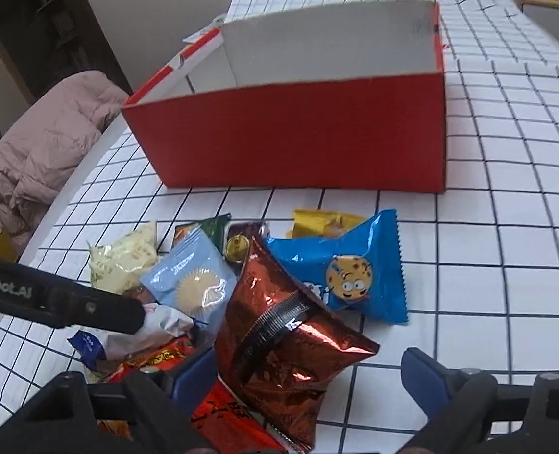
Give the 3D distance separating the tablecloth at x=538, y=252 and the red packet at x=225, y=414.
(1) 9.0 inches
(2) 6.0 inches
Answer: 1
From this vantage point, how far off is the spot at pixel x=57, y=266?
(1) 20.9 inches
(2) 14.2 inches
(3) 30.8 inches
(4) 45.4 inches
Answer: 2
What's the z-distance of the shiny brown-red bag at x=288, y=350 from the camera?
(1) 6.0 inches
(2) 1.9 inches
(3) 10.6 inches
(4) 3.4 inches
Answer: 1
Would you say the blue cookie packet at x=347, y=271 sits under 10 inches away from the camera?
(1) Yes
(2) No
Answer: 1
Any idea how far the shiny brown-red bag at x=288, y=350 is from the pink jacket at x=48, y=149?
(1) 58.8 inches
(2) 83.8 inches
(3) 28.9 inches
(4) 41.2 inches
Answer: 4
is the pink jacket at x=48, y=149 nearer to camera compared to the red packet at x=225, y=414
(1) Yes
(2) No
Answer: 2
